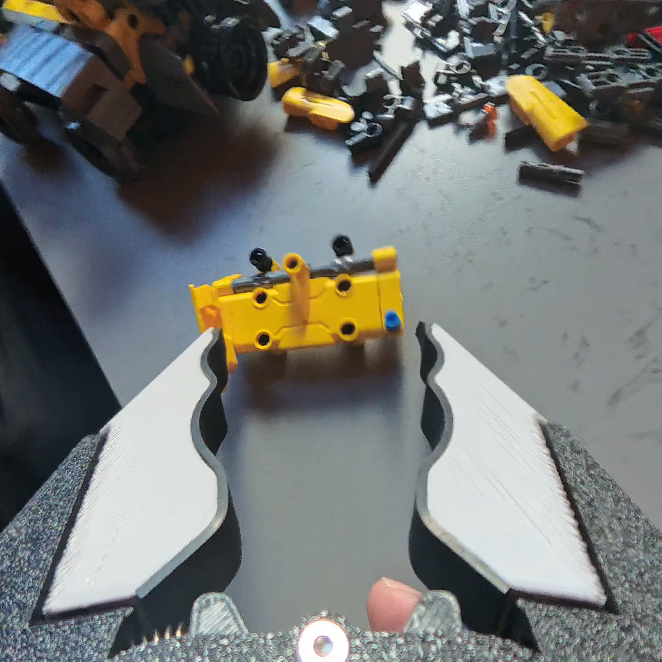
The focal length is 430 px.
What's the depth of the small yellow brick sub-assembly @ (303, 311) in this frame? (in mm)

150 millimeters

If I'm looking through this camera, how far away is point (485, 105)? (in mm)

201 millimeters

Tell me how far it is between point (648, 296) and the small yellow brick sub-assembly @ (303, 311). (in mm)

121 millimeters

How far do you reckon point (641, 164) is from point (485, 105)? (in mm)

68 millimeters

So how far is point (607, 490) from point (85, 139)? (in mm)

241 millimeters

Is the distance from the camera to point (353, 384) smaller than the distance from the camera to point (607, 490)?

No

